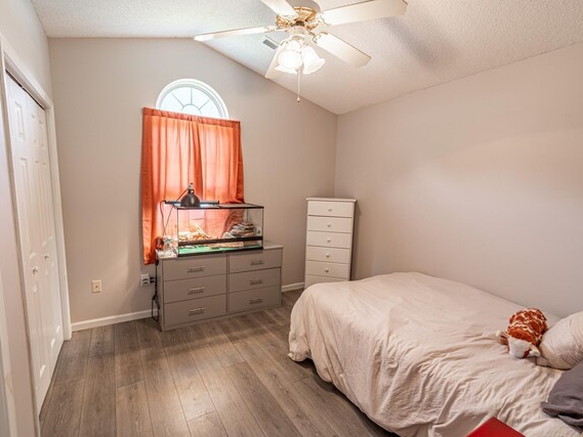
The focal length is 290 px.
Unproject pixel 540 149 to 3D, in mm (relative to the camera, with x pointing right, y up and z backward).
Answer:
(1675, 464, -2057)

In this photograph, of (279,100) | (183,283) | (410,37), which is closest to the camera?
(410,37)

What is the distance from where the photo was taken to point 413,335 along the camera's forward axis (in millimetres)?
1637

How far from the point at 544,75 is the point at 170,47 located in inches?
117

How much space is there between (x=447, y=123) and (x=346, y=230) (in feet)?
4.59

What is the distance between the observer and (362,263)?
351 centimetres

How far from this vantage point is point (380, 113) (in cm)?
319

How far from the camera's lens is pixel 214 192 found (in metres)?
3.07

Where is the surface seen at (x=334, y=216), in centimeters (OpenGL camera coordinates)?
(48, 2, -332)

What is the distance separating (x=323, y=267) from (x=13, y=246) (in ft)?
8.97

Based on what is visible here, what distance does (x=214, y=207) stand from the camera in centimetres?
281

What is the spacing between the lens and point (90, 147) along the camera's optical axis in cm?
243

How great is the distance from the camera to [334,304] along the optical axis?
6.58 feet

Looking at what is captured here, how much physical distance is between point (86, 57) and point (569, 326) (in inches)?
144

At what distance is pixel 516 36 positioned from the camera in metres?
1.92

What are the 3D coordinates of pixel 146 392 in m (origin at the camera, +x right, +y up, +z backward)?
(-0.94, -1.13, -1.83)

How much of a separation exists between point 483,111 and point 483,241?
3.32 ft

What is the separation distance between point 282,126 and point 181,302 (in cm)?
221

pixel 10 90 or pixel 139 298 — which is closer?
pixel 10 90

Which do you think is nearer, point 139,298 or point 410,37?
point 410,37

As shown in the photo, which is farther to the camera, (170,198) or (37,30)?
(170,198)

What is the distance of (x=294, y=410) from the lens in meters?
1.76

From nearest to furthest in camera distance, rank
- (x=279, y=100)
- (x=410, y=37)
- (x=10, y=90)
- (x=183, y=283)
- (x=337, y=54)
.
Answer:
(x=10, y=90) < (x=337, y=54) < (x=410, y=37) < (x=183, y=283) < (x=279, y=100)
